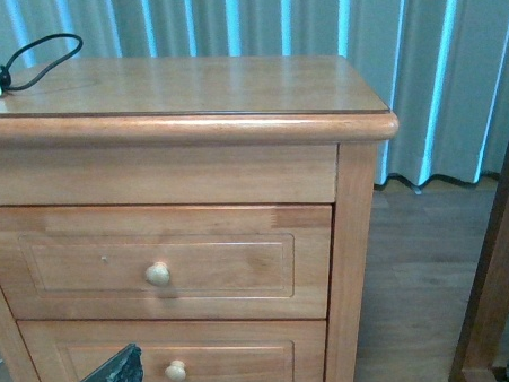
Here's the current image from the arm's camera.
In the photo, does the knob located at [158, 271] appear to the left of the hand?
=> Yes.
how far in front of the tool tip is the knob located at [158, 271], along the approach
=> ~324 mm.
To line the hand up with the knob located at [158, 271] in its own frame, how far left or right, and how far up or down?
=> Left by 138 mm, down by 184 mm.
